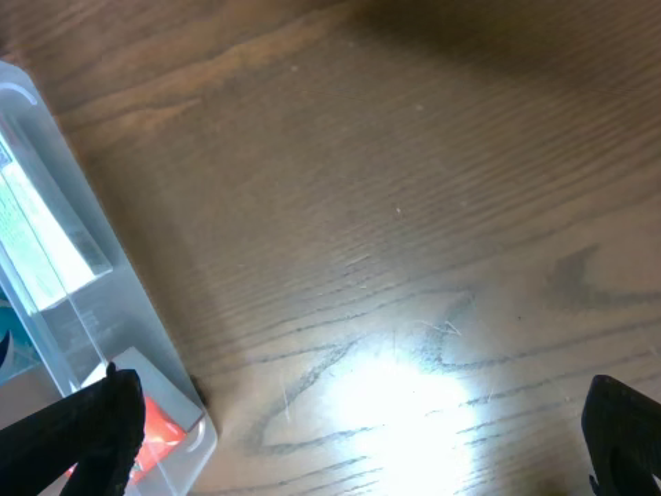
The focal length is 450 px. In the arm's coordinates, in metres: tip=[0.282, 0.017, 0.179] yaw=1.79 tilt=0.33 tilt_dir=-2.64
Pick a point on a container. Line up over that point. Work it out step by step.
Container: at (3, 164)
Spot straight below the gripper: (393, 268)
Gap right in the picture ≈ -0.235 m
Gap up in the picture ≈ 0.064 m
Picture right, in the arm's axes = (cos(yaw), sin(yaw)) = (cos(1.79), sin(1.79)) = (-0.217, 0.976)
Picture up, in the arm's axes = (-sin(yaw), cos(yaw)) = (-0.976, -0.217)
Move = gap right * picture right + gap up * picture up = -0.235 * (-0.217, 0.976) + 0.064 * (-0.976, -0.217) = (-0.011, -0.243) m
Goal = tip + move = (0.282, 0.017) + (-0.011, -0.243) = (0.271, -0.226) m
Distance to move = sqrt((-0.011)^2 + (-0.243)^2) = 0.243 m
Already lined up (within 0.02 m)? 0.243 >= 0.02, so no
